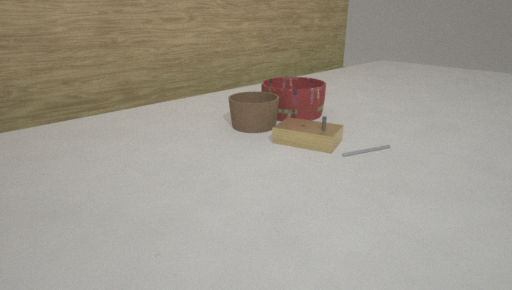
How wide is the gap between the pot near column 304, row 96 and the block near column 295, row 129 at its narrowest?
43 mm

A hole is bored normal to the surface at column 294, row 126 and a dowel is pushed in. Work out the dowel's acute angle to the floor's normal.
0°

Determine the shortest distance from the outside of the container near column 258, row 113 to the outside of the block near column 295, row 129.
20 mm

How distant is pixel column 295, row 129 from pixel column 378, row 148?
109 mm

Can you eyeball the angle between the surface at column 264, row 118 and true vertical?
6°

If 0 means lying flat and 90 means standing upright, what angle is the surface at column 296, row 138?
90°

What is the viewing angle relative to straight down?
68°

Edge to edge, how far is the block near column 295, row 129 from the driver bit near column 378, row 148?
13 mm

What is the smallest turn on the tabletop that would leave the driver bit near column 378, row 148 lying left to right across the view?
22°

